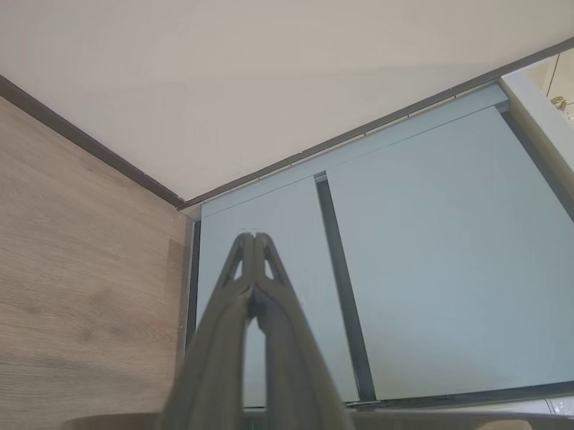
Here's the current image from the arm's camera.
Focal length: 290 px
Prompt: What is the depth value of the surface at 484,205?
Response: 54.8 centimetres.

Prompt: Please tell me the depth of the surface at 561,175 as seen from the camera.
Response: 50.7 centimetres.

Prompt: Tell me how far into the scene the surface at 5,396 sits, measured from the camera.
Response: 42.8 centimetres.

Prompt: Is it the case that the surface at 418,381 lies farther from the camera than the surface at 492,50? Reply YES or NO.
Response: NO.

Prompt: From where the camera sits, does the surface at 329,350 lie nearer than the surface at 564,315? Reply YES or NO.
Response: NO.

